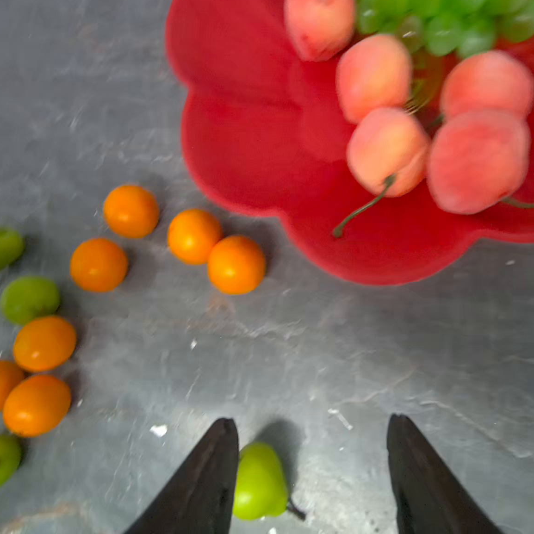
Which gripper-frame move puts the fingers right at the peach at (x=318, y=3)? Answer: Move the gripper 0.3 centimetres to the right, 12.7 centimetres up and 15.0 centimetres forward.
Which direction and how far sideways to align the fingertips with the red scalloped fruit bowl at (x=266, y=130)? Answer: That's 2.9 centimetres to the left.
Robot, how far forward along the gripper's axis is the red scalloped fruit bowl from your fingertips? Answer: About 14.1 centimetres.
